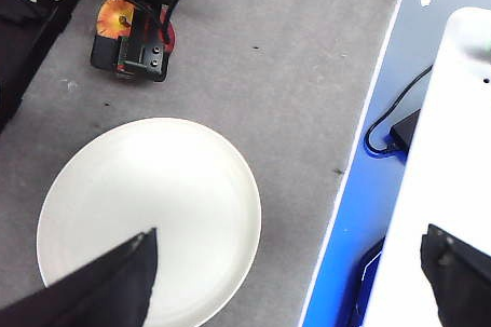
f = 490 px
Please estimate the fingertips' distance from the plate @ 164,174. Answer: Estimated at 358 mm.
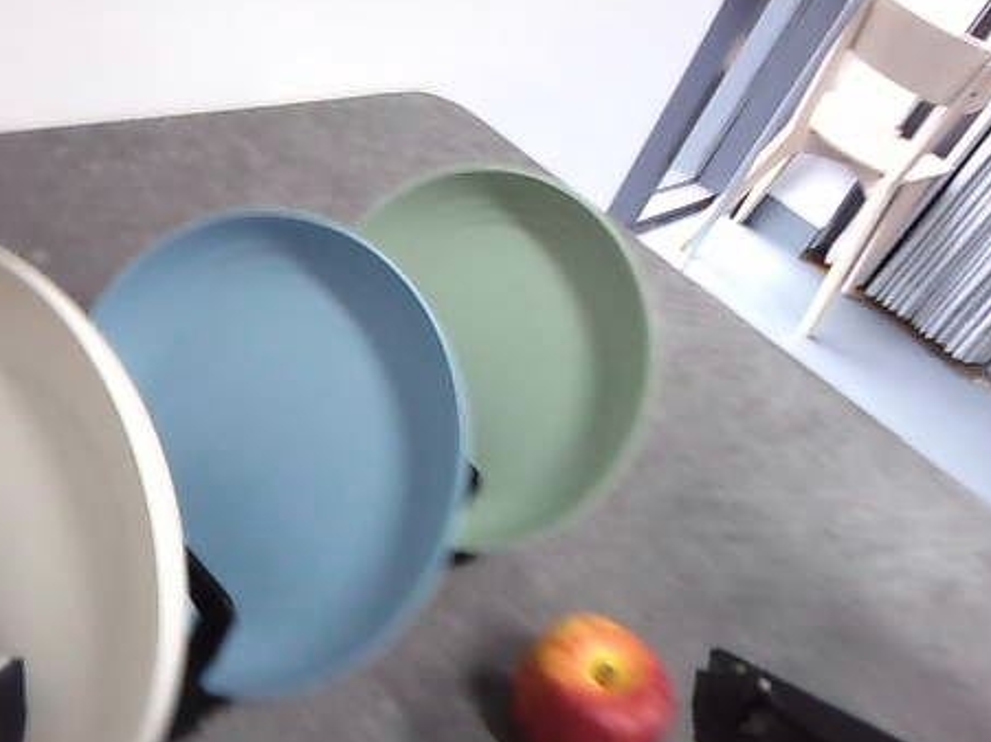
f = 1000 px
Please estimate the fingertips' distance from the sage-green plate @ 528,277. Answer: Estimated at 437 mm.
